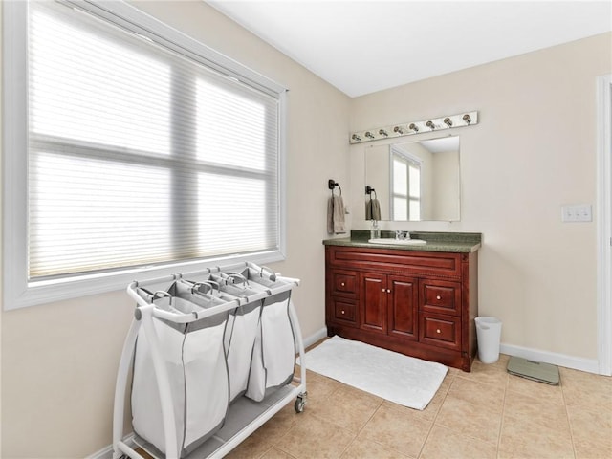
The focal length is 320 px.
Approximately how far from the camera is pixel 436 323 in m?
2.51

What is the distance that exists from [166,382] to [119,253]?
0.73 metres

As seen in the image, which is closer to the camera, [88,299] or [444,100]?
[88,299]

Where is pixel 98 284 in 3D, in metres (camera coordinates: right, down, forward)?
(-0.98, 0.26, 1.48)

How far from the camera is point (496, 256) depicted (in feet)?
8.99

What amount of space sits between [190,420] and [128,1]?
6.60ft

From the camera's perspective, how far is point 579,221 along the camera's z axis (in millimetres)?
2400

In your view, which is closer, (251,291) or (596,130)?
(251,291)

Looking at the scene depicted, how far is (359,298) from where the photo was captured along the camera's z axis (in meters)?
2.91

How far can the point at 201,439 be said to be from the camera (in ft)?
4.50

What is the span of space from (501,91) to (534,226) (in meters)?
1.17

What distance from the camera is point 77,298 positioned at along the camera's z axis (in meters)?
1.43

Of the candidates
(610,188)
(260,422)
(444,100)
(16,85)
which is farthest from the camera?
(444,100)

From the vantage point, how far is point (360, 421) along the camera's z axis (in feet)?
6.04

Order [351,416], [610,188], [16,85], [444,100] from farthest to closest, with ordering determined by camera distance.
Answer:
[444,100] > [610,188] > [351,416] > [16,85]

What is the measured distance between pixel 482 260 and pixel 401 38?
197 cm

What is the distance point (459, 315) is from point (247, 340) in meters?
1.69

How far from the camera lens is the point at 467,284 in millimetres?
2389

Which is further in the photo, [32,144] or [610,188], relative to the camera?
[610,188]

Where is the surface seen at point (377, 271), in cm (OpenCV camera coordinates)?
(63, 37, 279)

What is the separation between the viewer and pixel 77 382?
1431mm

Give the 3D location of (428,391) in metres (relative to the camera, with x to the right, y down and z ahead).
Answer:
(0.82, 1.09, 2.12)

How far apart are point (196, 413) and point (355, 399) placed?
44.2 inches
